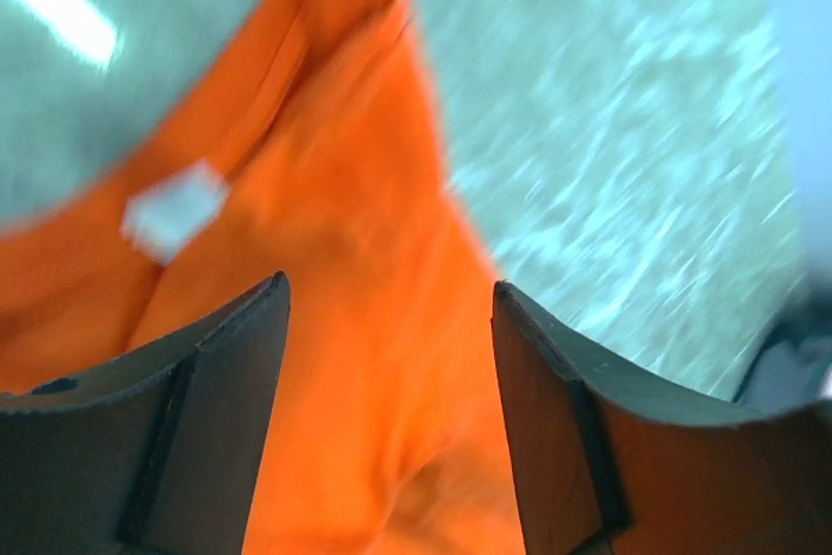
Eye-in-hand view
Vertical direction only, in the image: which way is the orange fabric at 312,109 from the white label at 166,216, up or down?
up

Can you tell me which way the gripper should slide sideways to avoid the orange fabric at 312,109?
right

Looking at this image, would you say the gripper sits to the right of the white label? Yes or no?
yes

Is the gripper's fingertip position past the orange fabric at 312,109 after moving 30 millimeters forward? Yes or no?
no

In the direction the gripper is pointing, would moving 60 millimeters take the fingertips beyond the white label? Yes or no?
yes

